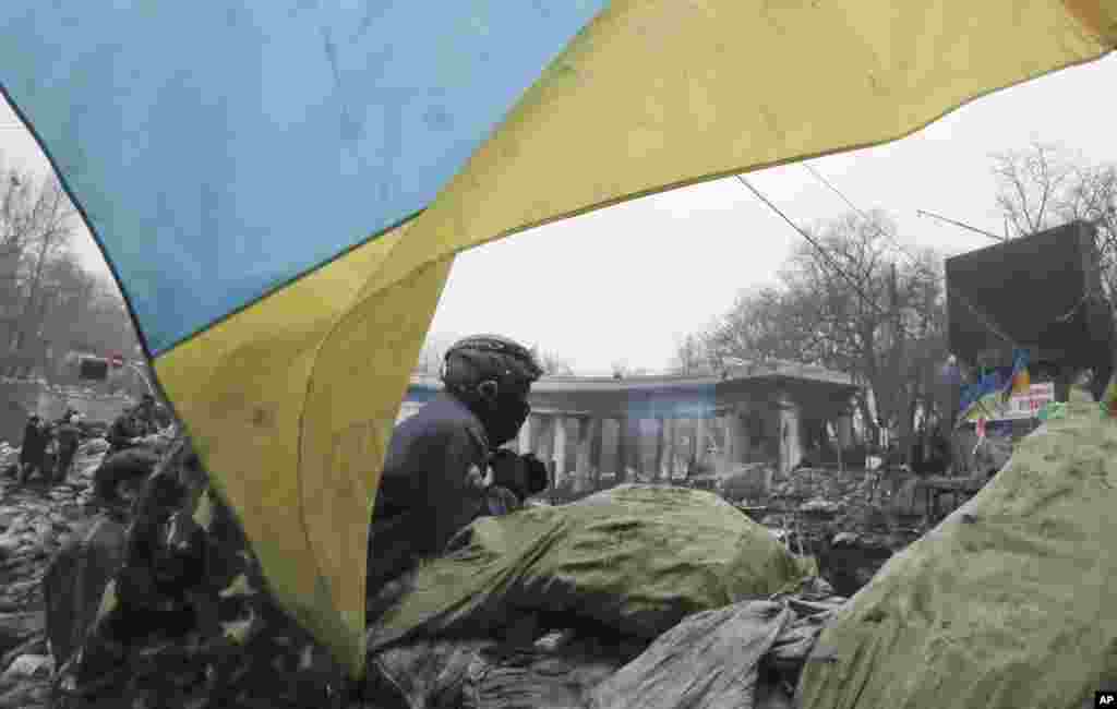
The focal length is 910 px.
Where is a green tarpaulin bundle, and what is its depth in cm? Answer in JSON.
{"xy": [597, 566], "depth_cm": 210.8}
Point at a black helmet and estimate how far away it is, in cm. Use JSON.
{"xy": [489, 362], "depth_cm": 279.5}
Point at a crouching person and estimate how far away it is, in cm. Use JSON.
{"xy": [455, 458], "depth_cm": 249.6}
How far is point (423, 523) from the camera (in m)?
2.45
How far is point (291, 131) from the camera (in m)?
1.91
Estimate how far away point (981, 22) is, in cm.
178.8
